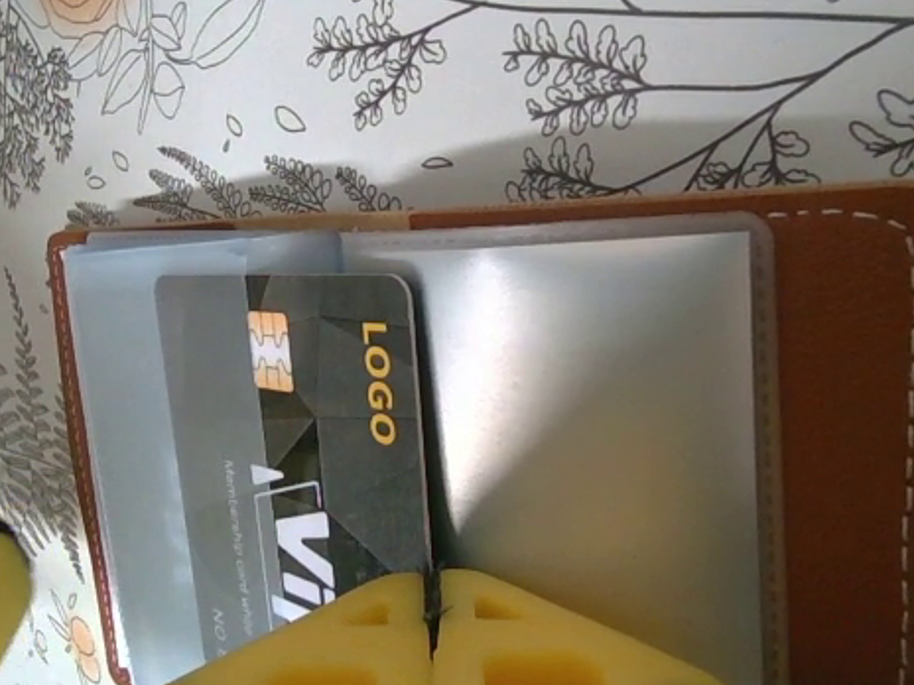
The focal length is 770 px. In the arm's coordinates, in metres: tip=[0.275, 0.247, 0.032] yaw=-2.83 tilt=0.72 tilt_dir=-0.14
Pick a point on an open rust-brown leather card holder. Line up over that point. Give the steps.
Open rust-brown leather card holder: at (859, 439)
Going straight down, the gripper lands at: (516, 553)
Error right in the picture ≈ 0.042 m
Error up in the picture ≈ 0.025 m
Picture right, in the arm's axes = (cos(yaw), sin(yaw)) = (cos(-2.83), sin(-2.83)) = (-0.952, -0.307)
Picture up, in the arm's axes = (-sin(yaw), cos(yaw)) = (0.307, -0.952)
Move = error right × picture right + error up × picture up = 0.042 × (-0.952, -0.307) + 0.025 × (0.307, -0.952) = (-0.032, -0.037) m
Goal = tip + move = (0.275, 0.247) + (-0.032, -0.037) = (0.243, 0.210) m
Length of the move = √((-0.032)² + (-0.037)²) = 0.049 m
Lined up to begin with (within 0.02 m)? 0.049 ≥ 0.02, so no
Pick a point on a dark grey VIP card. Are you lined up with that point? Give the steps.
Dark grey VIP card: at (290, 439)
Going straight down, the gripper lands at: (516, 553)
Error right in the picture ≈ -0.025 m
Error up in the picture ≈ 0.017 m
Picture right, in the arm's axes = (cos(yaw), sin(yaw)) = (cos(-2.83), sin(-2.83)) = (-0.952, -0.307)
Picture up, in the arm's axes = (-sin(yaw), cos(yaw)) = (0.307, -0.952)
Move = error right × picture right + error up × picture up = -0.025 × (-0.952, -0.307) + 0.017 × (0.307, -0.952) = (0.029, -0.009) m
Goal = tip + move = (0.275, 0.247) + (0.029, -0.009) = (0.304, 0.238) m
Length of the move = √(0.029² + (-0.009)²) = 0.030 m
Lined up (within 0.02 m)? 0.030 ≥ 0.02, so no
